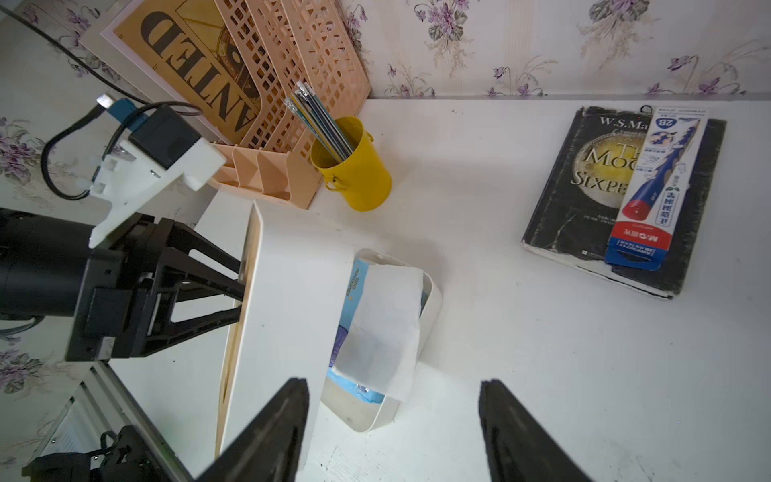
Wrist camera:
> To aim the TCP right at the dark blue logo seen at (665, 123), is that up or down in the image?
up
> How much farther forward along the approach axis is the yellow pencil cup seen at (360, 178) than the fingertips?
353mm
> How far laterally do the gripper fingers have to travel to be aligned with the yellow pencil cup seen at (360, 178)?
left by 47mm
> Would a move to the left bring the gripper in line with the dark blue logo seen at (665, 123)? Answer yes or no.
no
> Does the dark book seen at (584, 189) appear on the right-hand side relative to the gripper? Answer yes or no.
yes
> Tool tip moves 710mm along its heading. Still short of the dark blue logo seen at (665, 123) afterwards? Answer yes or no.
no
> How far in the gripper's pointing direction does the dark book seen at (584, 189) lie beyond the fingertips?
275mm
